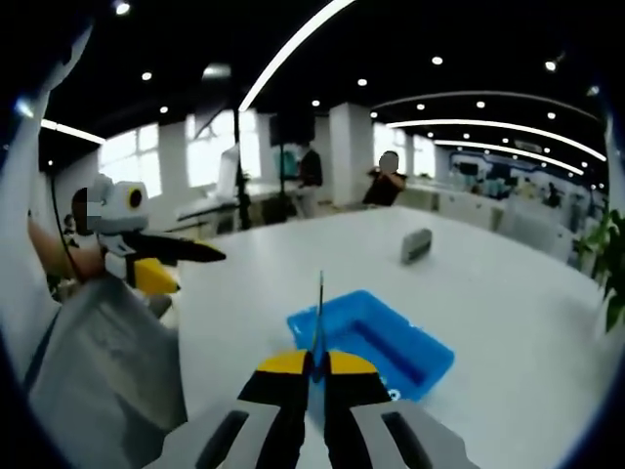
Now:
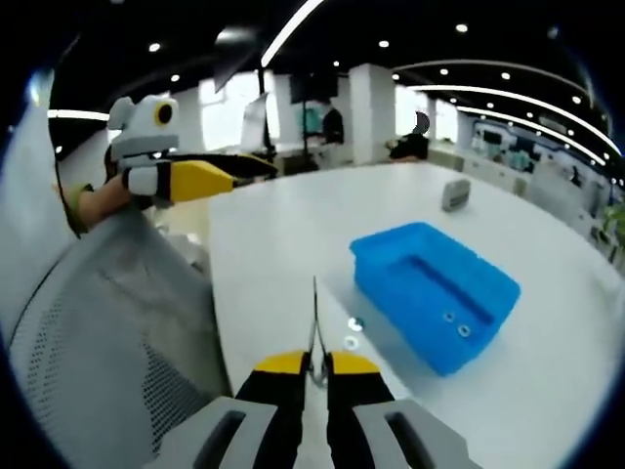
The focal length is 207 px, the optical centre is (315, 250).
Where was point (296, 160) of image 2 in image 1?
[274, 203]
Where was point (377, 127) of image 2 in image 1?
[355, 167]
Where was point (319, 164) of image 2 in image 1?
[297, 207]
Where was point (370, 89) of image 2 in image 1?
[349, 128]
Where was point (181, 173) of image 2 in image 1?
[143, 272]
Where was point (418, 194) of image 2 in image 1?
[380, 247]
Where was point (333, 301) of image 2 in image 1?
hidden
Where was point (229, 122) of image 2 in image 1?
[213, 160]
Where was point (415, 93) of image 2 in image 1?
[393, 130]
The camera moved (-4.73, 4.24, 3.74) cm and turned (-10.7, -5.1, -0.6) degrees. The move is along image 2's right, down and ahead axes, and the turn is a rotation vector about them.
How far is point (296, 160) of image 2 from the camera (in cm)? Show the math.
In image 1: (274, 203)
Lens distortion: small
Without the rotation = (274, 203) rotated by (10.7, 5.1, 0.6) degrees = (292, 161)
Disparity in x = 292 - 296 = -4 px, too small to triangulate
Depth ≈ 229.9 cm
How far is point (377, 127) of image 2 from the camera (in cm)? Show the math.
In image 1: (355, 167)
Lens distortion: too large to triangulate
Depth ≈ 317.1 cm
